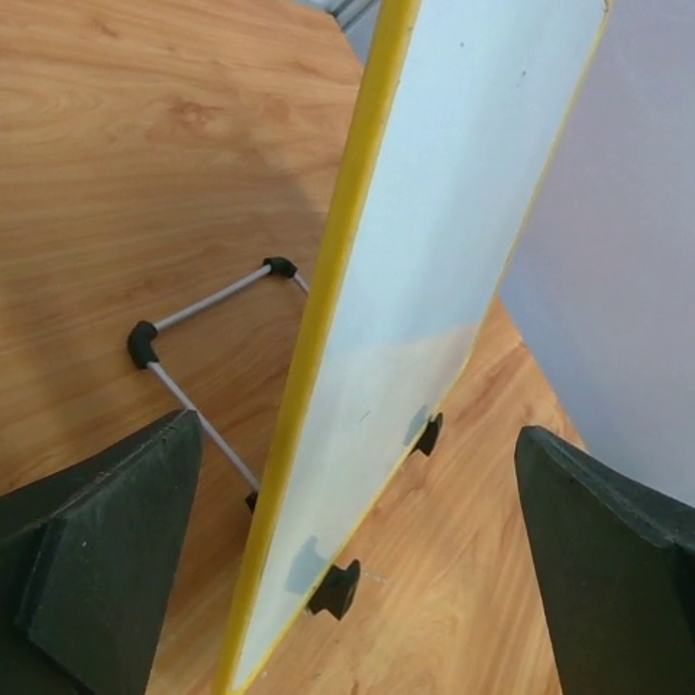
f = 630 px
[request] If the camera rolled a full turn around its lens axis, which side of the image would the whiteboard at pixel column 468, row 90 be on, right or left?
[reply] right
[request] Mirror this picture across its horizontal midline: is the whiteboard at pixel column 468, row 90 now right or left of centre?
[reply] right
